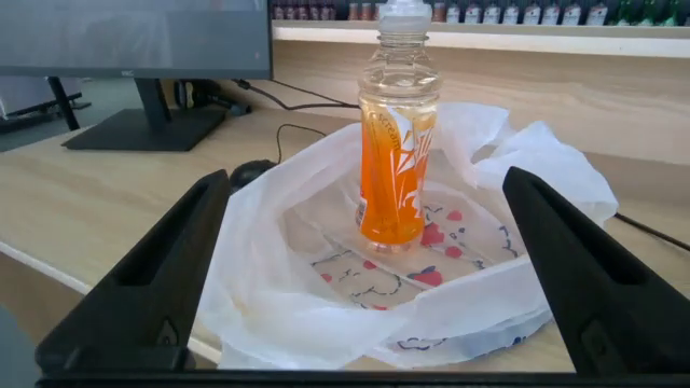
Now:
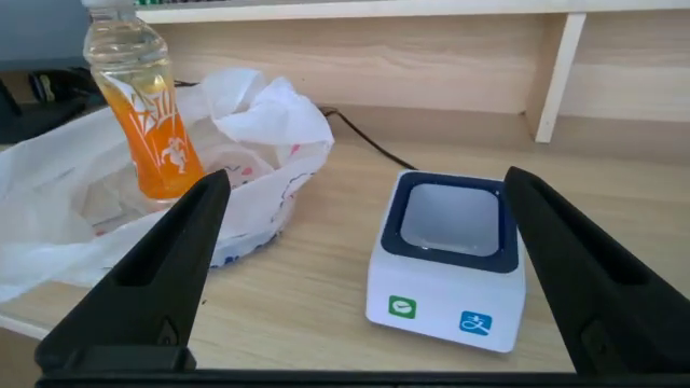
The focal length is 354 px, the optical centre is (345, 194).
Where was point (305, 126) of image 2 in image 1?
[574, 181]
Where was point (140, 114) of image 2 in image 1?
[404, 153]
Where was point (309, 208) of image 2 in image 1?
hidden
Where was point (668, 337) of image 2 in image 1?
on the gripper
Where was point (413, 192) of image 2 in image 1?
out of view
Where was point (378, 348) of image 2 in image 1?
out of view
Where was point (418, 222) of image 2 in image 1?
out of view
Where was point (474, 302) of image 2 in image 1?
out of view
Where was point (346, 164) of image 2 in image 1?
hidden
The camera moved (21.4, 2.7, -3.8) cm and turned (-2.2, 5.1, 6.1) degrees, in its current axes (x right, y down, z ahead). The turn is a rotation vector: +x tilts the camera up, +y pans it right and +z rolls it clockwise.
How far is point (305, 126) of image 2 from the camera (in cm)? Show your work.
Match in image 1: (574, 181)
Lens distortion: small
With the camera's turn undone = (574, 181) rotated by (2.2, -5.1, -6.1) degrees = (529, 147)
Parallax in x = 529 - 305 = 224 px
Pixels from centre = 529 - 345 = 184 px
Depth = (focal length × move right - pixels from centre × move ahead) / parallax = (354 × 21.4 - 184 × (-3.8)) / 224 = (7575.6 - (-699.2)) / 224 = 8274.8 / 224 = 36.9 cm
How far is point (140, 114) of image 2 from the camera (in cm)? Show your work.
Match in image 1: (404, 153)
Lens distortion: small
With the camera's turn undone = (404, 153) rotated by (2.2, -5.1, -6.1) degrees = (367, 135)
Parallax in x = 367 - 140 = 227 px
Pixels from centre = 367 - 345 = 22 px
Depth = (focal length × move right - pixels from centre × move ahead) / parallax = (354 × 21.4 - 22 × (-3.8)) / 227 = (7575.6 - (-83.6)) / 227 = 7659.2 / 227 = 33.7 cm
